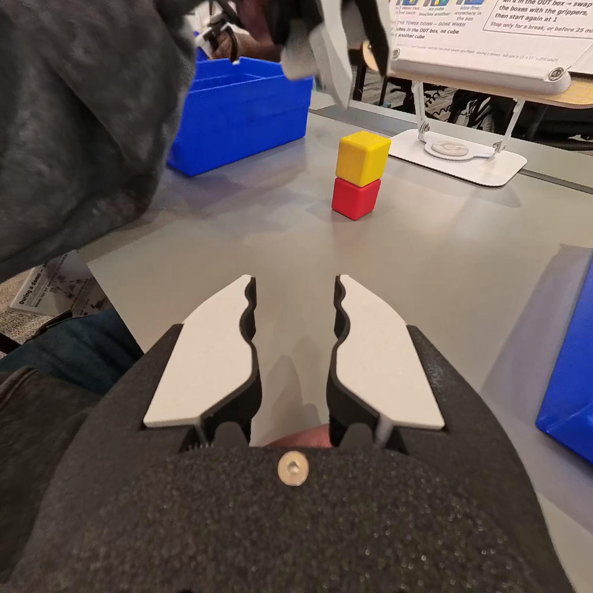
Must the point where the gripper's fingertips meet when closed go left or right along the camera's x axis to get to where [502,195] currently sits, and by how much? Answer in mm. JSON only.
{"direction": "right", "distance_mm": 300}

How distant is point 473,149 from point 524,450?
0.508 m

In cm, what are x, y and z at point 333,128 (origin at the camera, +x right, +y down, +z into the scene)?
(8.2, -36.9, 54.8)

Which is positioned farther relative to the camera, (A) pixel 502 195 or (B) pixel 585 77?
(A) pixel 502 195

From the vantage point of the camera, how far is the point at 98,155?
23.8 centimetres

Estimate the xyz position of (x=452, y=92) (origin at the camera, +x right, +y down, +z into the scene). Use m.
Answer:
(1.636, -2.149, 2.617)

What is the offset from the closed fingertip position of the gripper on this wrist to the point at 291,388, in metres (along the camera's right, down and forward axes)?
(-0.003, 0.075, 0.035)

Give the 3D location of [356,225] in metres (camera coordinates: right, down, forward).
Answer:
(0.075, -0.089, 0.311)

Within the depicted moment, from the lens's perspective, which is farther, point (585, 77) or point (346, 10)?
point (585, 77)

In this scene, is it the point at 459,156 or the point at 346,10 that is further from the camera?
the point at 459,156

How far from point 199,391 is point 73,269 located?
72.3cm

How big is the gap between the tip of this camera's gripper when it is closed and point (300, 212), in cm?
21.1

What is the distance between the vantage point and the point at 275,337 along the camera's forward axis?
8.08 inches

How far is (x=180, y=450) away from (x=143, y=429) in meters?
0.012

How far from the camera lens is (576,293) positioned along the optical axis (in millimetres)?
239

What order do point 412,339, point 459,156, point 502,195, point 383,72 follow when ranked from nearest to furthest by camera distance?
point 412,339, point 383,72, point 502,195, point 459,156

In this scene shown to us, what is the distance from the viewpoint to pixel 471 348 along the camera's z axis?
20.0cm

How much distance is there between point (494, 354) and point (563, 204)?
31.3 centimetres

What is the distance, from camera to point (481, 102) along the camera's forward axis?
5.468 feet

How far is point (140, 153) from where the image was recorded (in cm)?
24.8

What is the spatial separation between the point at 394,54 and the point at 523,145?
13.70 inches

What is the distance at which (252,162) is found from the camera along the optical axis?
16.88 inches

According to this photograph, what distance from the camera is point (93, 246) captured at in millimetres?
278

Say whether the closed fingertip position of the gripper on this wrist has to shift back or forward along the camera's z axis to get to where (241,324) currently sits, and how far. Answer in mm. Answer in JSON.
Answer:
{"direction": "back", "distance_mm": 52}

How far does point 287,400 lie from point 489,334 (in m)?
0.176

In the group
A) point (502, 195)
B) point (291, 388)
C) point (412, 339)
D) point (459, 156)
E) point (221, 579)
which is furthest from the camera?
point (459, 156)

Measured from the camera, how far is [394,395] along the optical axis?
6.8cm
